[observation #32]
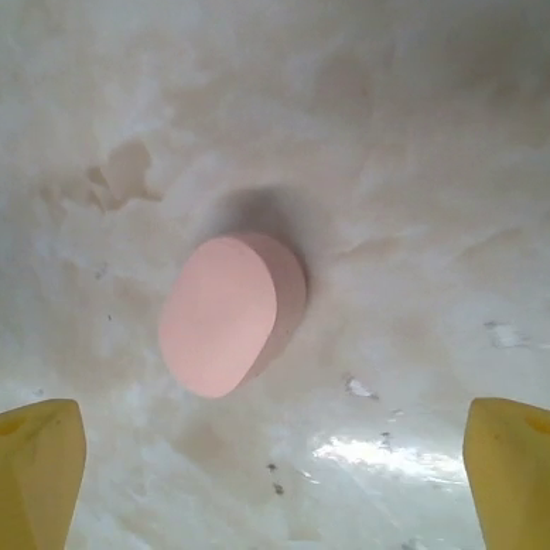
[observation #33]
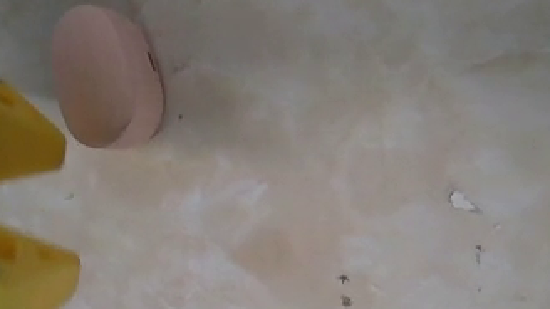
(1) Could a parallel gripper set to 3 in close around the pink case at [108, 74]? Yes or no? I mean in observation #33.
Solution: yes
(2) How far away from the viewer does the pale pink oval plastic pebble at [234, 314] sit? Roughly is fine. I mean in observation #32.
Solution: It's roughly 7 in from the lens.
